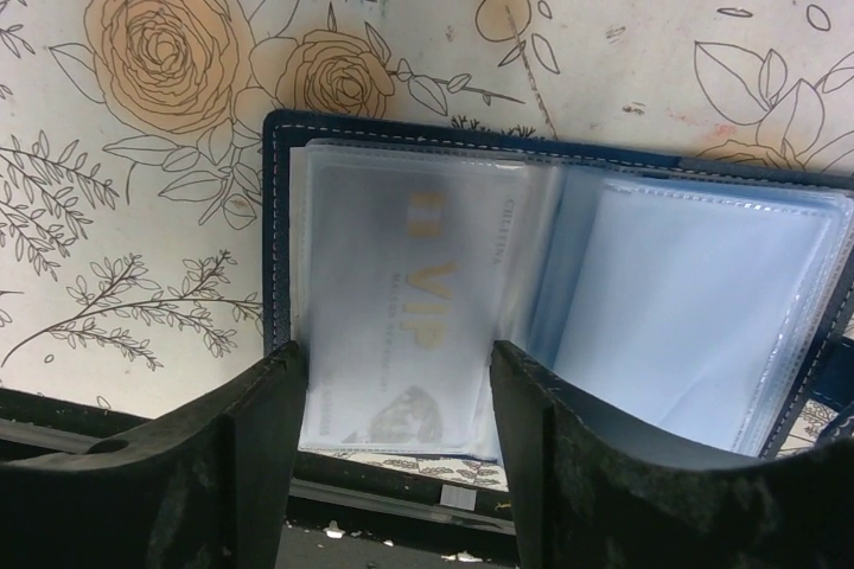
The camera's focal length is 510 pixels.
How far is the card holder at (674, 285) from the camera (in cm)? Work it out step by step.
Real size ≈ 15.9 cm
Edges: (265, 277), (849, 313)
Size in pixels = √((849 - 265)² + (313 - 277)²) = 585 px
Depth = focal length × real size / size in pixels = 510 × 15.9 / 585 = 13.9 cm
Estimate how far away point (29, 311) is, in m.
0.153
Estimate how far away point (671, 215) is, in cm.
12.1
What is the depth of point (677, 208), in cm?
12.0
